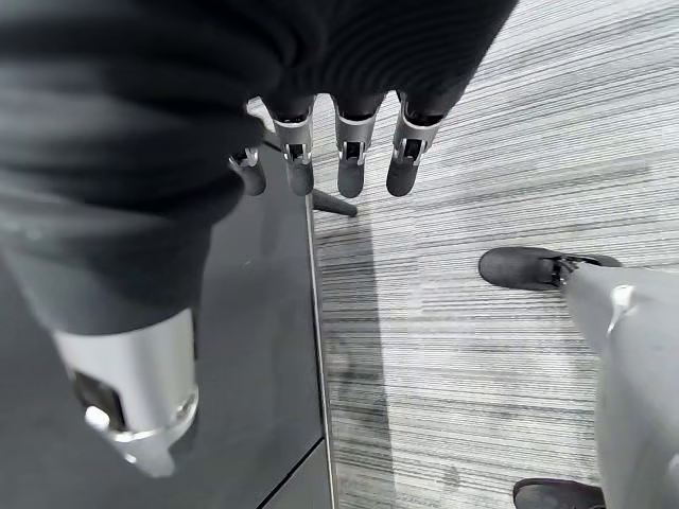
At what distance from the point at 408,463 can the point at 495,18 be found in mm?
712

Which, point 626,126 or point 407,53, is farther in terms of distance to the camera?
point 626,126

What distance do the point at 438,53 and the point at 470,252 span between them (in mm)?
549

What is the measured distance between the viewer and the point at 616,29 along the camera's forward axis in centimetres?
47.6

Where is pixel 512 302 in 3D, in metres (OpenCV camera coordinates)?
(0.306, 0.052, 0.544)

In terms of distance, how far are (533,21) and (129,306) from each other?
71.7 centimetres

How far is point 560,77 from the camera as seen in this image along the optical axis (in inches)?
20.06

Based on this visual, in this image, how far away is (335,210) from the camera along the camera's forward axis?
598 millimetres

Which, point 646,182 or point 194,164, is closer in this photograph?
point 194,164

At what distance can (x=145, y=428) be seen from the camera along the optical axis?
0.255ft

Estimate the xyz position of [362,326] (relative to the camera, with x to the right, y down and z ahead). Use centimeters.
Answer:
(7.6, 11.0, 66.3)

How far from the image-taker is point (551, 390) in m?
0.522

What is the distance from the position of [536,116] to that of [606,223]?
193mm

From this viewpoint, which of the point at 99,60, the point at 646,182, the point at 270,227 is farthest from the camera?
the point at 646,182

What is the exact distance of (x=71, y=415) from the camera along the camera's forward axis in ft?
0.680

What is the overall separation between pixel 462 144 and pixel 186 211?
61.2 centimetres

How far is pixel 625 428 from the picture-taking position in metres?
0.165

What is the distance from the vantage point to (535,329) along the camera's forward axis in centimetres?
53.0

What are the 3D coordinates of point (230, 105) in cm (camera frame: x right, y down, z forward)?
(-1.7, -3.1, 6.3)

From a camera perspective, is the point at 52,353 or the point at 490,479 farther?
the point at 490,479

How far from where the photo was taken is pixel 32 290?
0.063m

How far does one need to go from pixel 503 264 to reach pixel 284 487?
0.433 m

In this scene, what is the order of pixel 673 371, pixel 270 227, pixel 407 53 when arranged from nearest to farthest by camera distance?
pixel 407 53 < pixel 673 371 < pixel 270 227
